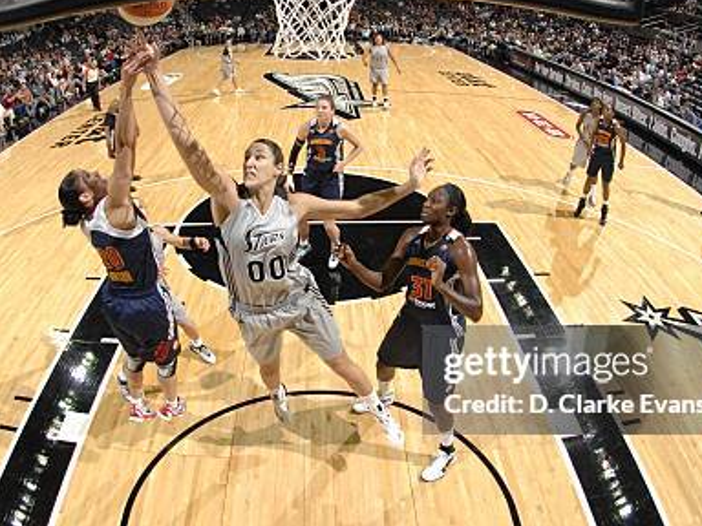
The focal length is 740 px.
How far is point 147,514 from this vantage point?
16.8ft

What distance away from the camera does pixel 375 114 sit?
53.3ft

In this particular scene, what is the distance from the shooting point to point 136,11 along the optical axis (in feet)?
14.0

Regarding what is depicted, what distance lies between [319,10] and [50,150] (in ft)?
33.7

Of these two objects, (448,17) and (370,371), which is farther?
(448,17)

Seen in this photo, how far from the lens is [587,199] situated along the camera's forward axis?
36.4ft

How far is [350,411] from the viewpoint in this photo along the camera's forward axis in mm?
6146

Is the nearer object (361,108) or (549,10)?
(549,10)

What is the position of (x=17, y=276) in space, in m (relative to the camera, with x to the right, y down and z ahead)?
(-3.94, 0.16, 8.55)

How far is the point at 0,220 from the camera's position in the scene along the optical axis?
34.0 feet

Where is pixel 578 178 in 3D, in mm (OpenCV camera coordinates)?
(3764, -1411, 12366)

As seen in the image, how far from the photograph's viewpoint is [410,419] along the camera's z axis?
6.10 meters

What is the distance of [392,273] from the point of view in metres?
4.90

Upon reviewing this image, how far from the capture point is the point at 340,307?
7.86 metres

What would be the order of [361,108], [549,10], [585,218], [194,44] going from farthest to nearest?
[194,44]
[361,108]
[585,218]
[549,10]

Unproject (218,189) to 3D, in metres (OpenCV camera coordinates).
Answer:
(-0.75, -0.42, 4.15)

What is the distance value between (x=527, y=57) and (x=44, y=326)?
752 inches

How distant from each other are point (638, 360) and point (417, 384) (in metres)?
2.28

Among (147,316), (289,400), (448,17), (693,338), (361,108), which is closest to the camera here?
(147,316)

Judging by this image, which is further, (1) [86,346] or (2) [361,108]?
(2) [361,108]

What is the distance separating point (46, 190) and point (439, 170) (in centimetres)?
634

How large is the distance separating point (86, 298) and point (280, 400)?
11.1 ft

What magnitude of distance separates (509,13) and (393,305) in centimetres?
2731
